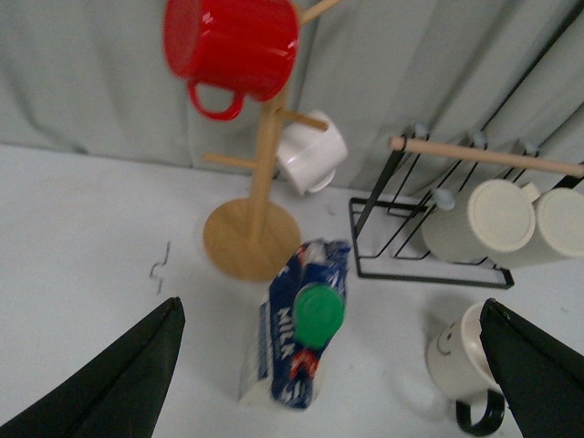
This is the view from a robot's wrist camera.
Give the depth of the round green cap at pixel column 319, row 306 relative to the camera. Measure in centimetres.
Approximately 21 centimetres.
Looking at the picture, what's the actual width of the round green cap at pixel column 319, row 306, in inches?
Around 1 inch across.
